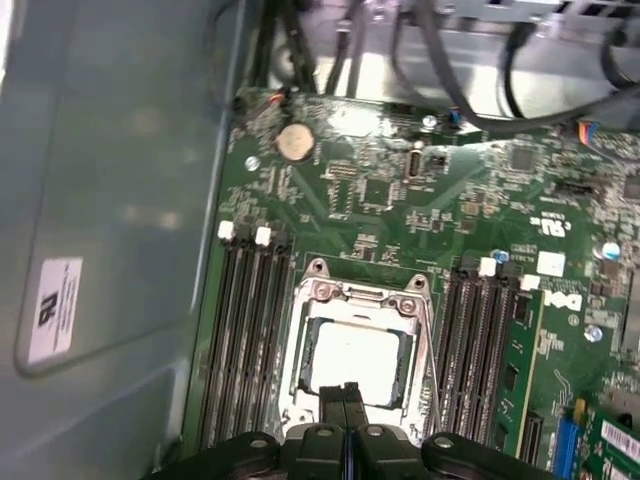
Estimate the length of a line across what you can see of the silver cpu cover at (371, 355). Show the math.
Actual size ≈ 7.9 cm
Endpoints: (287, 344), (432, 364)
Size in pixels = √((432 - 287)² + (364 - 344)²) = 146 px
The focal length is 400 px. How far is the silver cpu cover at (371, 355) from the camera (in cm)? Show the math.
Depth = focal length · actual size / size in pixels = 400 · 7.9 / 146 = 21.6 cm
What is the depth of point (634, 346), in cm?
20.0
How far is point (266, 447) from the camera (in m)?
0.103
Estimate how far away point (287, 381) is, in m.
0.220
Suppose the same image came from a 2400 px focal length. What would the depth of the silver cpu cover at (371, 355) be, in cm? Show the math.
Depth = focal length · actual size / size in pixels = 2400 · 7.9 / 146 = 129.9 cm
